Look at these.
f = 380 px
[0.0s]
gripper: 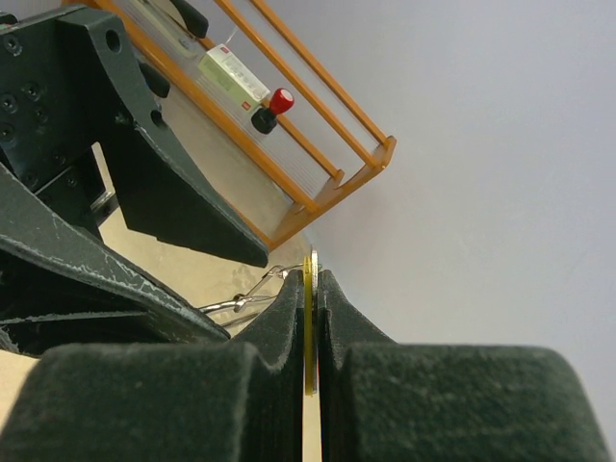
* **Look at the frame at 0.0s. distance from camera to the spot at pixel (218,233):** 178 millimetres
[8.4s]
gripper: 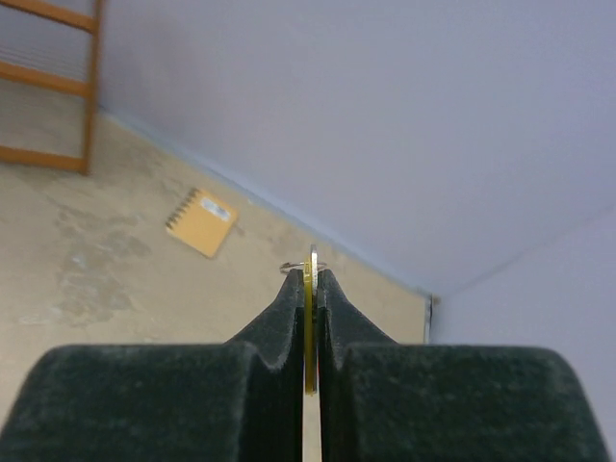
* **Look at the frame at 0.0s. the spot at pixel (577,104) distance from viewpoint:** 540 millimetres
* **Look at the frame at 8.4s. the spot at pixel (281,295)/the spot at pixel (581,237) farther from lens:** the spot at pixel (581,237)
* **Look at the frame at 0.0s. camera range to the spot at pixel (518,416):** 30 millimetres
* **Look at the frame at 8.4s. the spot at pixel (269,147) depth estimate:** 639 millimetres
